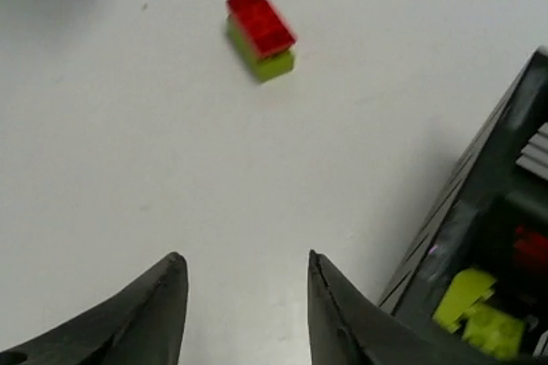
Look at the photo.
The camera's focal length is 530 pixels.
The range from the camera to the red lego at (263, 28) is 418 mm.
The along-axis distance from the fingertips to the yellow-green lego at (263, 69) works out to 278 mm.
